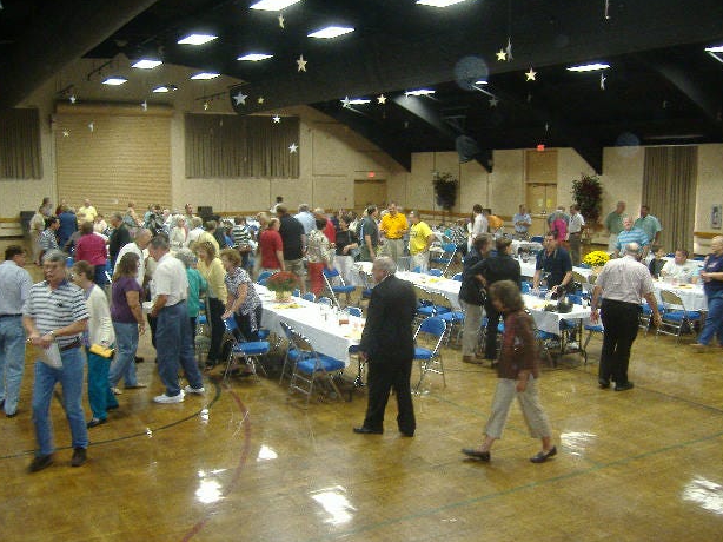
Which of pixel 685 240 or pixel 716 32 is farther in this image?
pixel 685 240

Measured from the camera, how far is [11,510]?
4904 mm

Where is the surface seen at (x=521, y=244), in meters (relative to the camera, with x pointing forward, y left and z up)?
(15.43, -3.26, 0.54)

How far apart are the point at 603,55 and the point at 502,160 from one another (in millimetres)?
12675

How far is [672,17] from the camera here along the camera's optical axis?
8.84 metres

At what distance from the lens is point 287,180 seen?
2488 centimetres

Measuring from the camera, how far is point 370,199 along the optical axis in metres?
26.7

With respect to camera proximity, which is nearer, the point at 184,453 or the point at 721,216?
the point at 184,453

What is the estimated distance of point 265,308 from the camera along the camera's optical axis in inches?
331

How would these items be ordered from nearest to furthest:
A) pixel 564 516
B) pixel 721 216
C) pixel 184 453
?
pixel 564 516
pixel 184 453
pixel 721 216

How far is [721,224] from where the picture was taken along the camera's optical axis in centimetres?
1691

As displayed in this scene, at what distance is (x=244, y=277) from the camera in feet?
25.8

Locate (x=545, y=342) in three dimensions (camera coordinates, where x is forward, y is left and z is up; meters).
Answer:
(9.24, -2.26, -0.87)

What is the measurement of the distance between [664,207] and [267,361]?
12840 mm

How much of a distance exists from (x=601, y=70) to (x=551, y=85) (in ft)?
5.53

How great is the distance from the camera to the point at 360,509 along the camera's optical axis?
4885mm

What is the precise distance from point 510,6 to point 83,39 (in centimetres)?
568

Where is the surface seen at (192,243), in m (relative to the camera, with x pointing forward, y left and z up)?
(8.81, 1.97, 0.32)

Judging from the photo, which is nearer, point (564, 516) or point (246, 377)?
point (564, 516)

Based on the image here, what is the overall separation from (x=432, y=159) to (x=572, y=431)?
1935 centimetres

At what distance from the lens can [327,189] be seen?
25.7 meters

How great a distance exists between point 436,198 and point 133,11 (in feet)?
57.8

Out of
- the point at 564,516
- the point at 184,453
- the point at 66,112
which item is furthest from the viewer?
the point at 66,112
